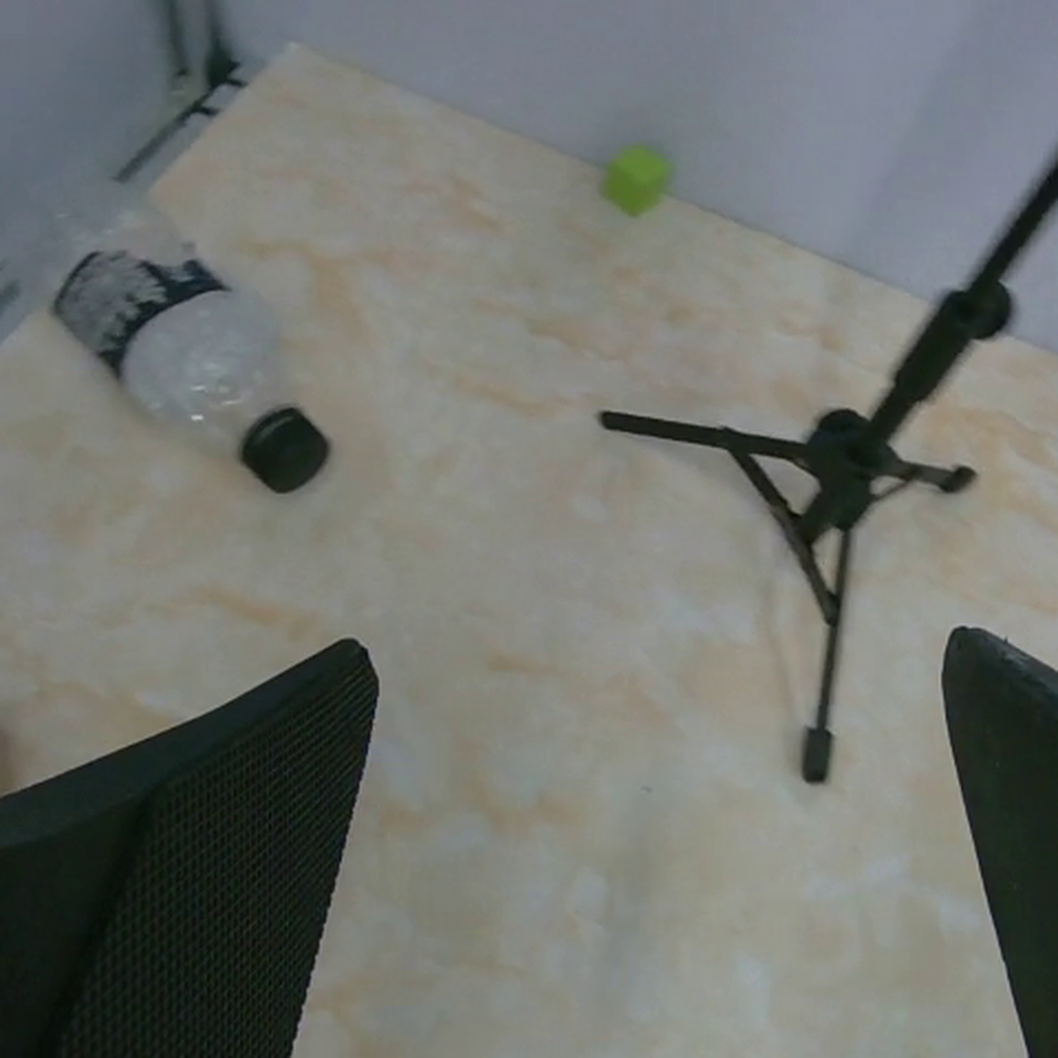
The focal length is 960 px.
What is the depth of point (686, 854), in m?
0.357
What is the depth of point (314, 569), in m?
0.377
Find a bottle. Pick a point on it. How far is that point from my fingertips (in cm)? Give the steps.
Where the fingertips would meet: at (661, 653), depth ≈ 14.9 cm
Bottle: at (181, 336), depth ≈ 35.3 cm
Forward = object depth - fingertip depth = 35.3 - 14.9 = 20.4 cm
Right of the fingertips ≈ -17.9 cm
Down from the fingertips ≈ -9.1 cm
Total distance = sqrt(forward^2 + right^2 + down^2) = sqrt(20.4^2 + (-17.9)^2 + (-9.1)^2) = 28.6 cm
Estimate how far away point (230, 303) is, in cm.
36.8
